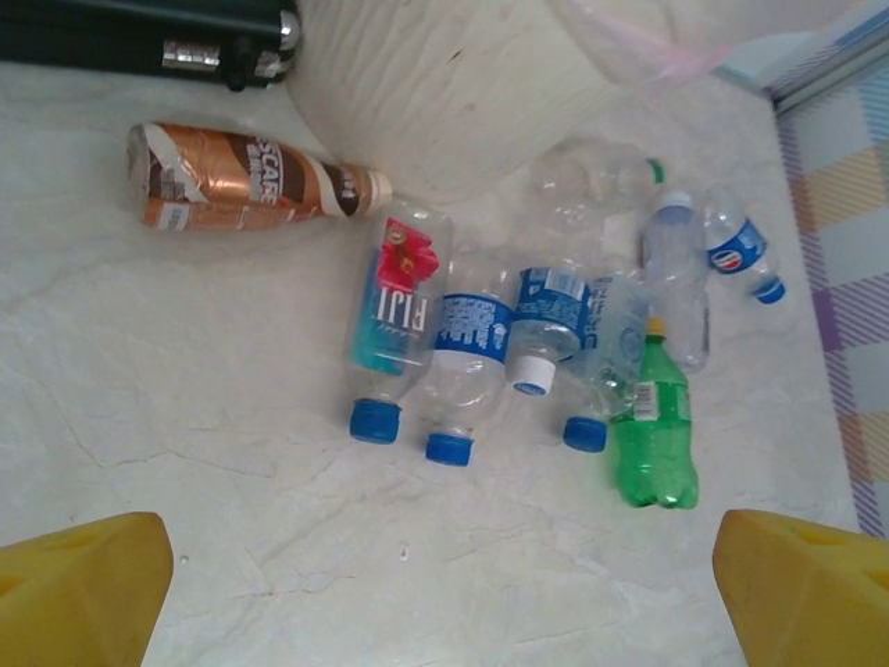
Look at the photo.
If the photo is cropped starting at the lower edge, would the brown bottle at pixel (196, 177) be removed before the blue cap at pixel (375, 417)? No
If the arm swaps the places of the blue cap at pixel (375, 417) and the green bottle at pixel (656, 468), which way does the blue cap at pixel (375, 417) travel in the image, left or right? Right
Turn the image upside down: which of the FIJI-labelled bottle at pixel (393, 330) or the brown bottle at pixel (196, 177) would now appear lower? The brown bottle
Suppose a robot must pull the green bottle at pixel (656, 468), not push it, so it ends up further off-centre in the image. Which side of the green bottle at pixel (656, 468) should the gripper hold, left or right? Right
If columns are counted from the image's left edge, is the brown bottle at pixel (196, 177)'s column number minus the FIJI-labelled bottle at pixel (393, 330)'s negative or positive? Negative
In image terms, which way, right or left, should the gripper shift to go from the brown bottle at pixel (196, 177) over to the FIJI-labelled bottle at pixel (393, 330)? Right
